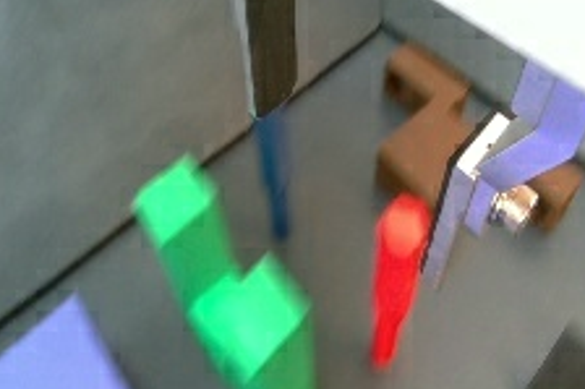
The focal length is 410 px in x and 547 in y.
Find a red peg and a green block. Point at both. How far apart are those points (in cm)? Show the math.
Red peg: at (403, 231), depth ≈ 19.4 cm
Green block: at (181, 215), depth ≈ 20.1 cm
Offset in the image plane ≈ 10.8 cm
Depth offset = 20.1 − 19.4 = 0.7 cm
Straight-line distance = √(offset in the image plane² + depth offset²) = √(10.8² + 0.7²) = 10.8 cm
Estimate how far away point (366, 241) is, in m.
0.318
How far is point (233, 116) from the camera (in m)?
0.366
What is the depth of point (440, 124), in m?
0.333
